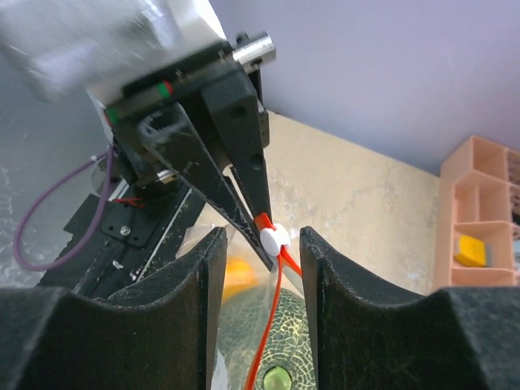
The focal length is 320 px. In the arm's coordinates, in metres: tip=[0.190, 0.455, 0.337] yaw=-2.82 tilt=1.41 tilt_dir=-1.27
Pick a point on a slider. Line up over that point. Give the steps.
Slider: pixel (275, 237)
Going straight down, the gripper lands at: (236, 303)
Offset right in the image ≈ 0.010 m
Offset up in the image ≈ 0.006 m
Image right, in the arm's axes = (cos(yaw), sin(yaw)) = (cos(-2.82), sin(-2.82)) = (-0.949, -0.316)
Image up, in the arm's axes = (-sin(yaw), cos(yaw)) = (0.316, -0.949)
Move = offset right × image right + offset up × image up = 0.010 × (-0.949, -0.316) + 0.006 × (0.316, -0.949) = (-0.008, -0.009) m
Target = tip + move = (0.190, 0.455) + (-0.008, -0.009) = (0.182, 0.446) m
Length of the move = √((-0.008)² + (-0.009)²) = 0.012 m
Lined up to begin with (within 0.02 m)? 0.012 < 0.02, so yes
